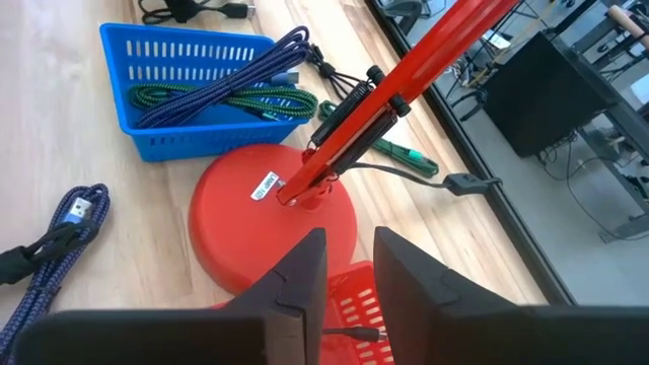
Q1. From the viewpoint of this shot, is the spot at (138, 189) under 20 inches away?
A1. yes

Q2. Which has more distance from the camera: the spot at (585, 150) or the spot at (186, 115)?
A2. the spot at (585, 150)

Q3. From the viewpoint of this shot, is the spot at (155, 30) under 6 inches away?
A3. no

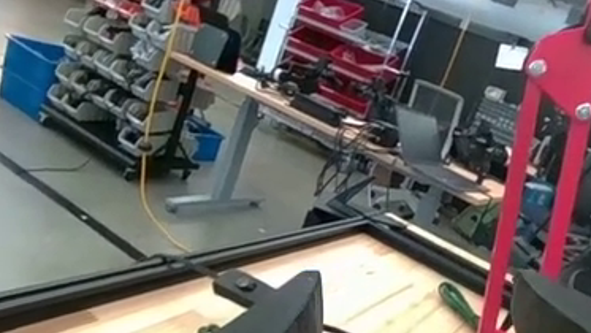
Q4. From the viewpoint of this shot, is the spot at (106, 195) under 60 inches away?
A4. no

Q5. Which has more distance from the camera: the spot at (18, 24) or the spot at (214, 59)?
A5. the spot at (18, 24)

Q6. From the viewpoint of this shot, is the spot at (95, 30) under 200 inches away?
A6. yes

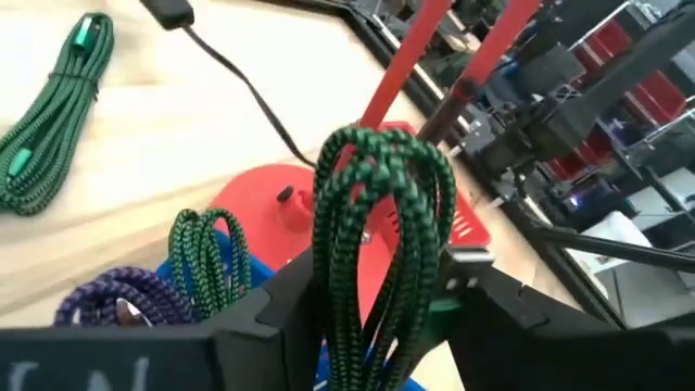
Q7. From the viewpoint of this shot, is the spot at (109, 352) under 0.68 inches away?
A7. no

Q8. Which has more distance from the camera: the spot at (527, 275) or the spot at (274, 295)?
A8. the spot at (527, 275)

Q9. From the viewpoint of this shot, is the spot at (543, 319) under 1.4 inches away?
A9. no

